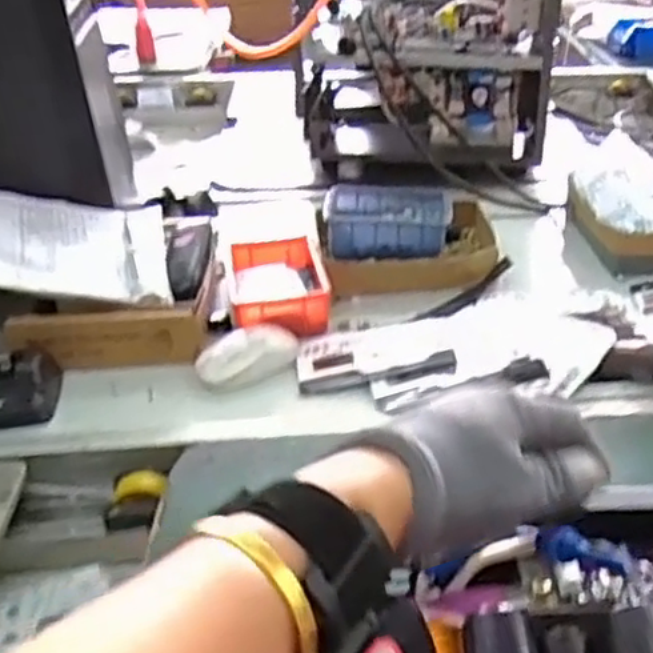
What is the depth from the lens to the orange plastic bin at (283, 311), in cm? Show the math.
Edges: (232, 297), (332, 297)
Physical size across the view ≈ 10.5 cm
Size in pixels = 332 − 232 = 100 px
Focal length ≈ 850 px
Depth = focal length × physical size / size in pixels = 850 × 10.5 / 100 = 89.2 cm
